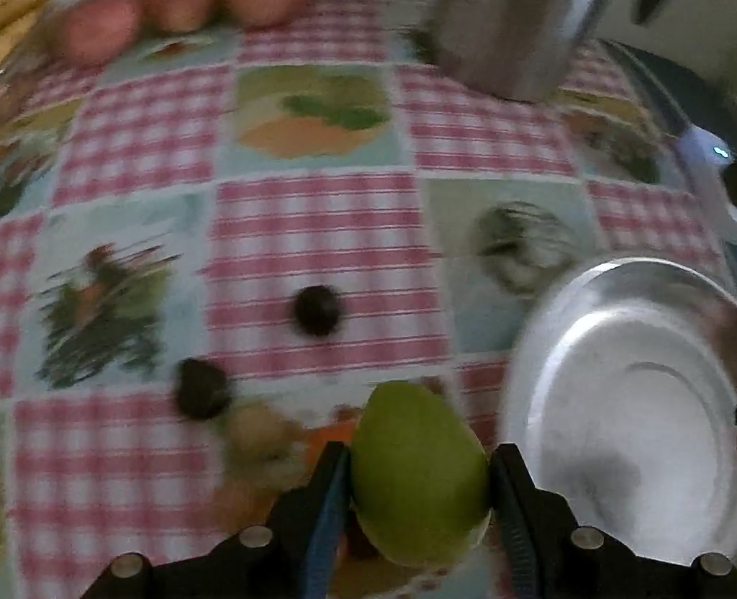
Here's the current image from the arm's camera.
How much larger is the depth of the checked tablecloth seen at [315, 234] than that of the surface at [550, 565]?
around 17.4 centimeters
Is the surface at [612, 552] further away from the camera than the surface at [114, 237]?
no
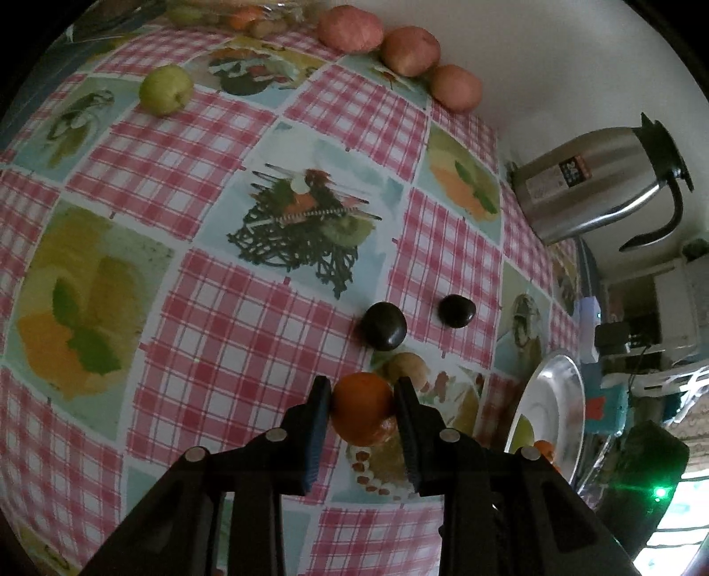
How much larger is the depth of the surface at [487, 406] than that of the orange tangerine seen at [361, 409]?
around 10.5 centimeters
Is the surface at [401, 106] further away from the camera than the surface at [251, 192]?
yes
